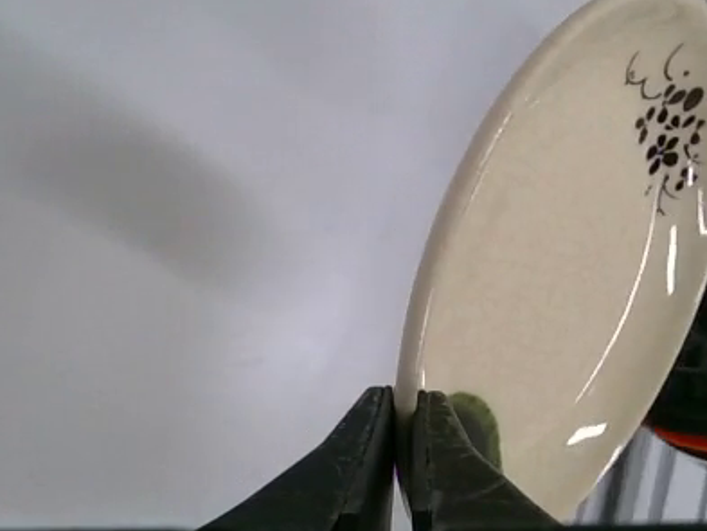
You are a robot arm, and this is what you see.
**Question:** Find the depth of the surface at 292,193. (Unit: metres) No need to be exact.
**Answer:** 0.31 m, roughly.

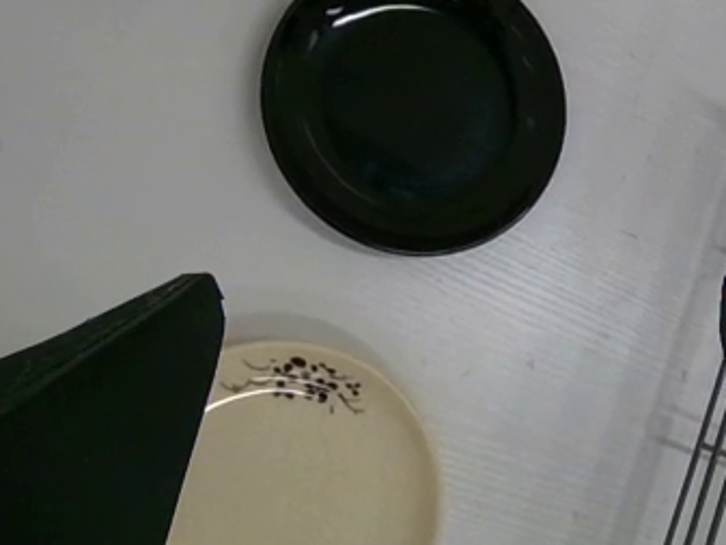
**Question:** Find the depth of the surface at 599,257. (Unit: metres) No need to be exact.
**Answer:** 0.43 m, roughly.

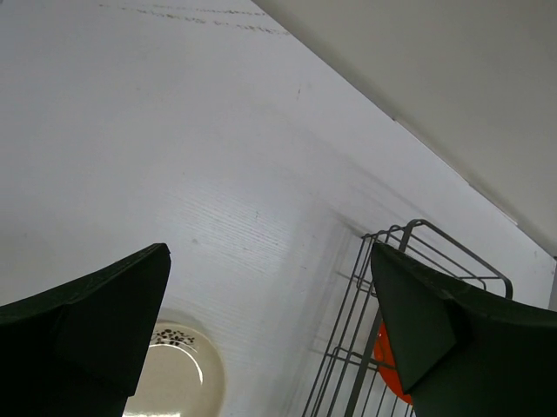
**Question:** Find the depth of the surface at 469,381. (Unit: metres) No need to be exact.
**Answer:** 0.07 m, roughly.

